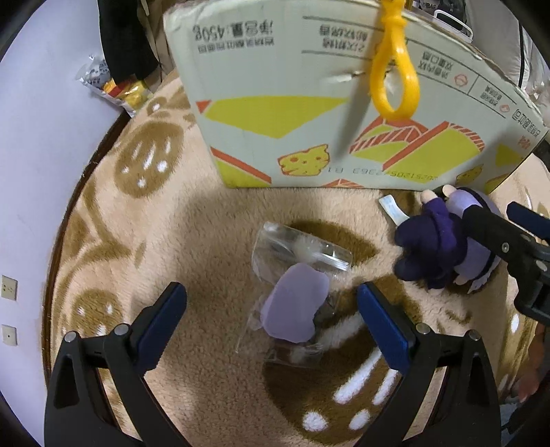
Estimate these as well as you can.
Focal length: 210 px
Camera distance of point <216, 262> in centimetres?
12.5 cm
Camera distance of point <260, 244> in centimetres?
12.4 cm
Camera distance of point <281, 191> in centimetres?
13.6 cm
